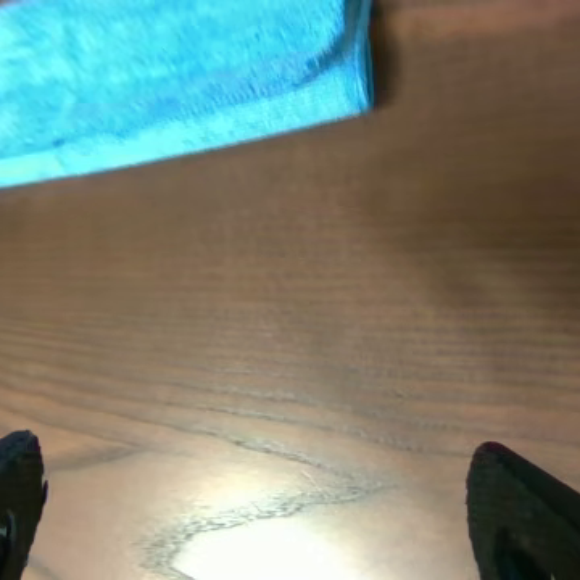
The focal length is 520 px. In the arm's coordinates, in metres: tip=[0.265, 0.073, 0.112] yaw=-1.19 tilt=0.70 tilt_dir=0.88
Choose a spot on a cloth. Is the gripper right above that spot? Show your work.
Cloth: at (49, 89)
Going straight down, the gripper lands at: (367, 425)
Gap right in the picture ≈ -0.156 m
Gap up in the picture ≈ 0.166 m
Picture right, in the arm's axes = (cos(yaw), sin(yaw)) = (cos(-1.19), sin(-1.19)) = (0.372, -0.928)
Picture up, in the arm's axes = (-sin(yaw), cos(yaw)) = (0.928, 0.372)
Move = gap right × picture right + gap up × picture up = -0.156 × (0.372, -0.928) + 0.166 × (0.928, 0.372) = (0.096, 0.207) m
Goal = tip + move = (0.265, 0.073) + (0.096, 0.207) = (0.361, 0.280) m
Distance to move = √(0.096² + 0.207²) = 0.228 m
Lined up (within 0.02 m)? 0.228 ≥ 0.02, so no
